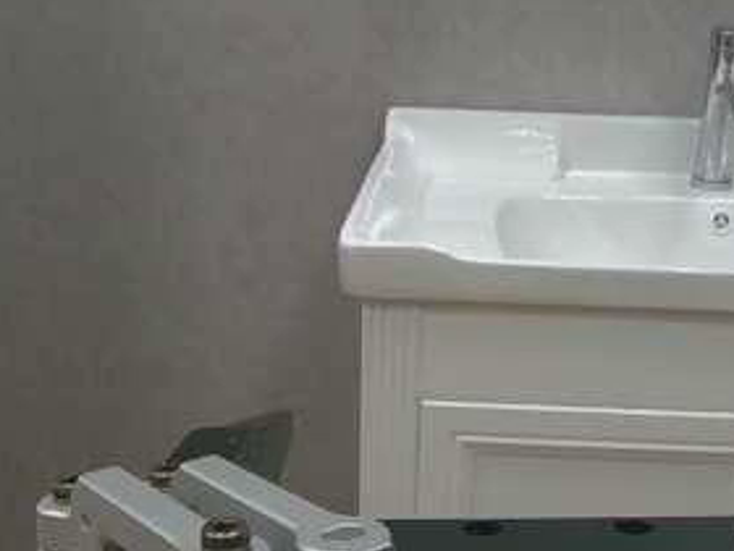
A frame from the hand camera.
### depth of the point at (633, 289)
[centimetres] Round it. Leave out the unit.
82

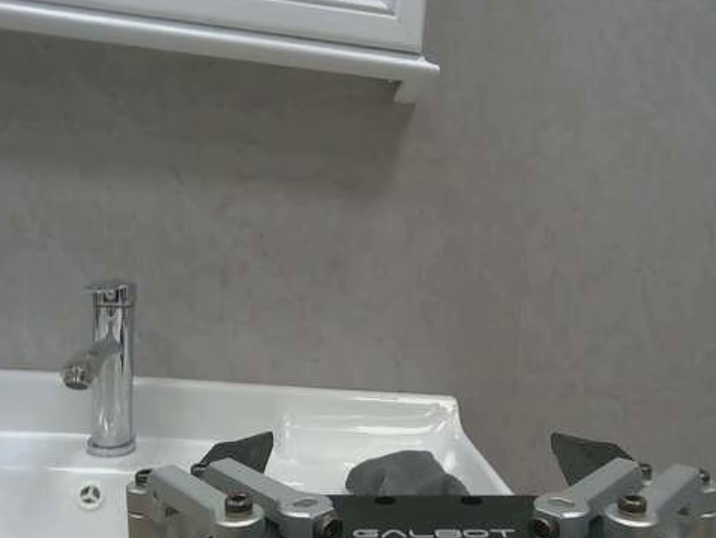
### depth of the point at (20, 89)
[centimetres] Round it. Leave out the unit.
68

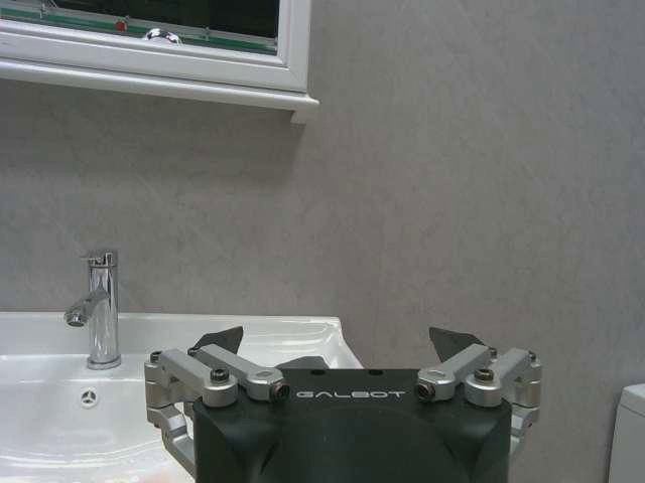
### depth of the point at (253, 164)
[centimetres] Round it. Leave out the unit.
71

